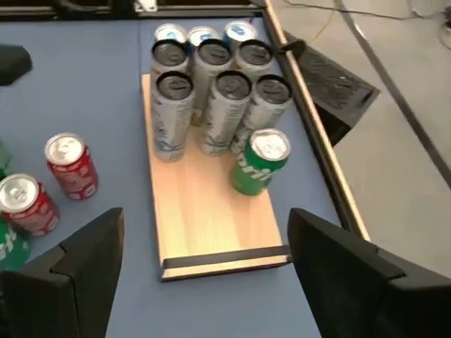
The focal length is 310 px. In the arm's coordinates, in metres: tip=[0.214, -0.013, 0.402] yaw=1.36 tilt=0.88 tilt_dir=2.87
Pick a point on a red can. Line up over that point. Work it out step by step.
Red can: pixel (66, 150)
Spot straight below the gripper: (168, 316)
Error right in the picture ≈ -0.157 m
Error up in the picture ≈ 0.206 m
Picture right, in the arm's axes = (cos(yaw), sin(yaw)) = (cos(1.36), sin(1.36)) = (0.209, 0.978)
Picture up, in the arm's axes = (-sin(yaw), cos(yaw)) = (-0.978, 0.209)
Move = error right × picture right + error up × picture up = -0.157 × (0.209, 0.978) + 0.206 × (-0.978, 0.209) = (-0.234, -0.110) m
Goal = tip + move = (0.214, -0.013) + (-0.234, -0.110) = (-0.020, -0.123) m
Length of the move = √((-0.234)² + (-0.110)²) = 0.259 m
Lined up to begin with (within 0.02 m)? 0.259 ≥ 0.02, so no
